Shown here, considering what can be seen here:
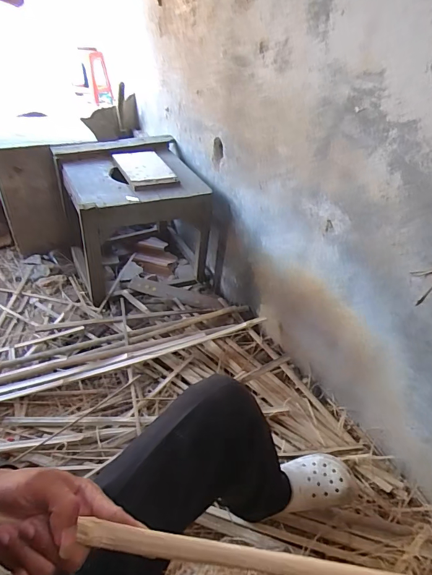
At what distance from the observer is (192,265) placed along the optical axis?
60.37 inches

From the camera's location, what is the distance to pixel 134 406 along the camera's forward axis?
1.014 m

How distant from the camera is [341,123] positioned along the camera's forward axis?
0.774 metres

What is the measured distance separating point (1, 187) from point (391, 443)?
62.98 inches

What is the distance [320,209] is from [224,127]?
46.8cm

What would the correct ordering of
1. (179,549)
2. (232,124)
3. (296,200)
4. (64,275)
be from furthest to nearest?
(64,275) → (232,124) → (296,200) → (179,549)

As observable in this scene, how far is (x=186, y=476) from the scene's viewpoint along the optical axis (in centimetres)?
74.8

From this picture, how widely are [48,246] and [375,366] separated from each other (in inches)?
53.04

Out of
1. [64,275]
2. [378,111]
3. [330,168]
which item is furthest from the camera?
[64,275]

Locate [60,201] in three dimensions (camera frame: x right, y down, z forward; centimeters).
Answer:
(-62.8, -34.6, 150.9)

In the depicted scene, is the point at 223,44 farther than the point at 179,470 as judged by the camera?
Yes

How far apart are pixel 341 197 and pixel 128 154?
0.841m

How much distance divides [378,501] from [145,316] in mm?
827

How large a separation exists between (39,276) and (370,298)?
116.7 cm

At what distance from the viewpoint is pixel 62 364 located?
107.3 cm

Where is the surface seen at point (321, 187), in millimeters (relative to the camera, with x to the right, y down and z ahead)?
(246, -233, 871)

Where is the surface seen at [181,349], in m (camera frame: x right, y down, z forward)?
(-0.106, 0.187, 1.134)

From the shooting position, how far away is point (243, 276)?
4.306ft

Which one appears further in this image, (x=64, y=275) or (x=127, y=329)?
(x=64, y=275)

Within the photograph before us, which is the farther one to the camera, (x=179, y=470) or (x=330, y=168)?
(x=330, y=168)

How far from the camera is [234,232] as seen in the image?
50.69 inches

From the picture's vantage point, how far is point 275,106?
36.51 inches

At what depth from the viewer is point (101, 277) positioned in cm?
137.5
